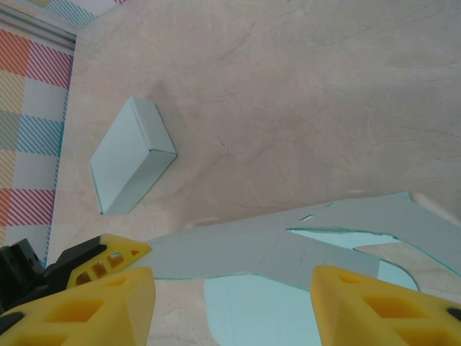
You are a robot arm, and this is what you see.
Quick one: depth of the flat sheet @ 281,313? [centimeters] Answer: 26.3 cm
How long is it, the small folded teal box @ 132,155? [centimeters] Answer: 17.0 cm
